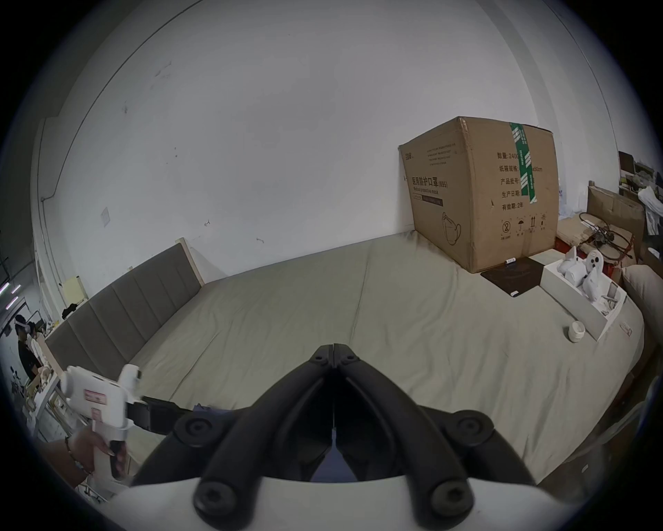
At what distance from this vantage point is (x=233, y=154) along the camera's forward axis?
3.092ft

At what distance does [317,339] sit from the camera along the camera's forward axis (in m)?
0.49

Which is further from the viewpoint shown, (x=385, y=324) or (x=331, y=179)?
(x=331, y=179)

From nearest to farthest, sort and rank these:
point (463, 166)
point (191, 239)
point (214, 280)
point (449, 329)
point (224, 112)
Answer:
point (449, 329)
point (463, 166)
point (224, 112)
point (191, 239)
point (214, 280)

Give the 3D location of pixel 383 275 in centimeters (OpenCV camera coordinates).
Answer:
(19.0, 3.5, 70.2)

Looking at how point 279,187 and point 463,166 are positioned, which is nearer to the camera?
point 463,166

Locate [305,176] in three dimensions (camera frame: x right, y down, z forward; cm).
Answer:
(-14.3, -49.4, 100.4)

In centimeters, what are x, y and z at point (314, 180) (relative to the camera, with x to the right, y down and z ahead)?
(-9.2, -46.9, 101.4)

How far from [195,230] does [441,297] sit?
4.717ft

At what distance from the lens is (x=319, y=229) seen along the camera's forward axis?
112.3 centimetres

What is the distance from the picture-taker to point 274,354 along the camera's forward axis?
0.47 metres

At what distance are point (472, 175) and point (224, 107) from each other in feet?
4.32

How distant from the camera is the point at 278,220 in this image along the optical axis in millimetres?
1102

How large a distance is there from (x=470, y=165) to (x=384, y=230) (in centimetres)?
71.0

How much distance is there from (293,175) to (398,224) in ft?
2.18

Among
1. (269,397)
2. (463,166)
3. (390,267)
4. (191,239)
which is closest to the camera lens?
(269,397)

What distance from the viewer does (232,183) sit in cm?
101.3

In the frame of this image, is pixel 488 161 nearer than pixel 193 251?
Yes

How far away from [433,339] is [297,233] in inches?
36.88

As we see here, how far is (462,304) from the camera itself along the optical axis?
0.44 meters

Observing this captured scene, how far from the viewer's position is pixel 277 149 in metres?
0.94

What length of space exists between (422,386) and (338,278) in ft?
1.74

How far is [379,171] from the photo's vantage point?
0.99m
